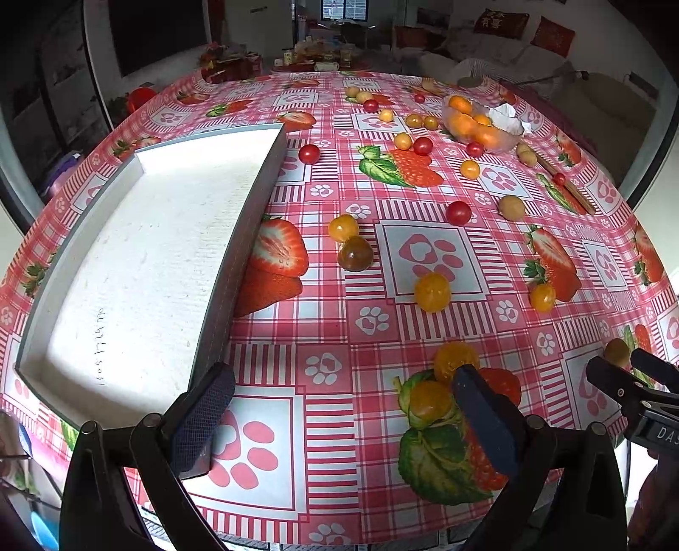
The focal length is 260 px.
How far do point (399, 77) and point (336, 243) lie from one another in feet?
1.962

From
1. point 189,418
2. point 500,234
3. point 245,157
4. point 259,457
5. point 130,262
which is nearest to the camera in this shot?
point 189,418

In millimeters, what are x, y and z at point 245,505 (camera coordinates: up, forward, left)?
(-108, 91, 48)

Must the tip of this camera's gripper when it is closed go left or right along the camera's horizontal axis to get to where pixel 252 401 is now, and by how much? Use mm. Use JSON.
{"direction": "left", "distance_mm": 47}

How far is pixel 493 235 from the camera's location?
7.61 inches

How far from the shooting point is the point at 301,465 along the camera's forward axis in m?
0.107

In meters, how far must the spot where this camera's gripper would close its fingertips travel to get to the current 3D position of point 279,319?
0.044

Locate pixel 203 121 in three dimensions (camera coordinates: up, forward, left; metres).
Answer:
(0.284, 0.327, 0.232)

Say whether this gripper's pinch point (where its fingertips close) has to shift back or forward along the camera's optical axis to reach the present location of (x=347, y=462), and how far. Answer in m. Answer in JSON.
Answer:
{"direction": "back", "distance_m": 0.022}

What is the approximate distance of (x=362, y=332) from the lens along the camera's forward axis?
147mm

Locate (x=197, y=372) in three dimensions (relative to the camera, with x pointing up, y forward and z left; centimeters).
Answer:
(-3.6, 9.8, 6.3)

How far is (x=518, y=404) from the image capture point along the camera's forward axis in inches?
4.78

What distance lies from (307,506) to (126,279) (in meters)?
0.198

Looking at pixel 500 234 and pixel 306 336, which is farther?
pixel 500 234

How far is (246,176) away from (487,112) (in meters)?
0.370

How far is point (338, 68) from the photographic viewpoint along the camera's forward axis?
1228mm

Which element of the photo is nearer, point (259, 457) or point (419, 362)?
point (259, 457)

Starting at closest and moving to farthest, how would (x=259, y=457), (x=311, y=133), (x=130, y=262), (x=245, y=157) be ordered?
(x=259, y=457)
(x=130, y=262)
(x=245, y=157)
(x=311, y=133)

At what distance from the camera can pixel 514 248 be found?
0.617 feet

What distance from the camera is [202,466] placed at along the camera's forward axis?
95 mm

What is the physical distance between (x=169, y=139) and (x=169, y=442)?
437 mm

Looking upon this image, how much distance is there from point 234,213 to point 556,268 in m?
0.282

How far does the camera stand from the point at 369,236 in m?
0.185

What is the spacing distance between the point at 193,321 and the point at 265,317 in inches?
1.82

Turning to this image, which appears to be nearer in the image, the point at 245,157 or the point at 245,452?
the point at 245,452

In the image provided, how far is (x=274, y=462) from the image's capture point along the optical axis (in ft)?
0.350

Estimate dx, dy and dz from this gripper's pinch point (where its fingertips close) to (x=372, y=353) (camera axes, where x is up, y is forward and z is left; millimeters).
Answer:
(0, 10, -17)
